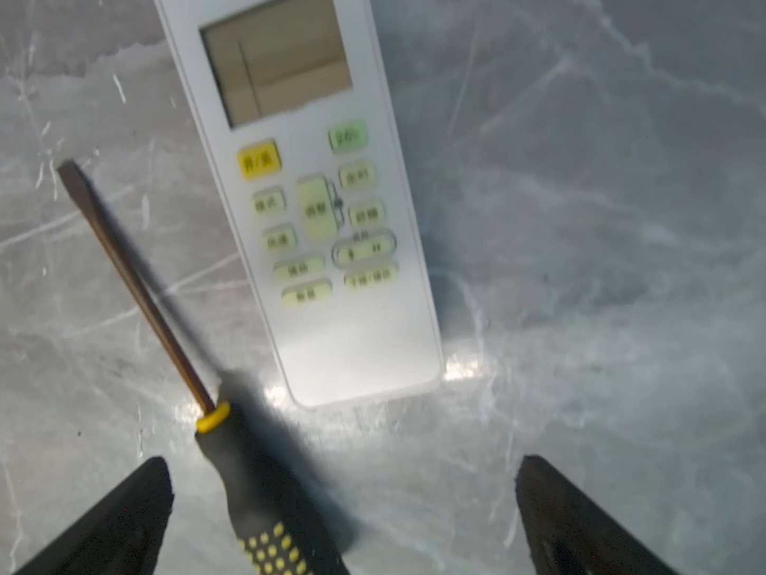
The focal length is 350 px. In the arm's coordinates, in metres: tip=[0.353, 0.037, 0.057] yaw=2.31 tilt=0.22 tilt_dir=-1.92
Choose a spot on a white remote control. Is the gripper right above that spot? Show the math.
White remote control: at (268, 30)
Spot straight below the gripper: (347, 406)
Error right in the picture ≈ -0.022 m
Error up in the picture ≈ 0.107 m
Picture right, in the arm's axes = (cos(yaw), sin(yaw)) = (cos(2.31), sin(2.31)) = (-0.674, 0.739)
Picture up, in the arm's axes = (-sin(yaw), cos(yaw)) = (-0.739, -0.674)
Move = error right × picture right + error up × picture up = -0.022 × (-0.674, 0.739) + 0.107 × (-0.739, -0.674) = (-0.064, -0.088) m
Target = tip + move = (0.353, 0.037) + (-0.064, -0.088) = (0.289, -0.051) m
Distance to move = √((-0.064)² + (-0.088)²) = 0.109 m
Lined up (within 0.02 m)? 0.109 ≥ 0.02, so no
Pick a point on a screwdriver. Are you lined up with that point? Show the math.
Screwdriver: at (286, 542)
Spot straight below the gripper: (347, 406)
Error right in the picture ≈ -0.022 m
Error up in the picture ≈ -0.051 m
Picture right, in the arm's axes = (cos(yaw), sin(yaw)) = (cos(2.31), sin(2.31)) = (-0.674, 0.739)
Picture up, in the arm's axes = (-sin(yaw), cos(yaw)) = (-0.739, -0.674)
Move = error right × picture right + error up × picture up = -0.022 × (-0.674, 0.739) + (-0.051) × (-0.739, -0.674) = (0.053, 0.018) m
Target = tip + move = (0.353, 0.037) + (0.053, 0.018) = (0.406, 0.055) m
Distance to move = √(0.053² + 0.018²) = 0.056 m
Lined up (within 0.02 m)? 0.056 ≥ 0.02, so no
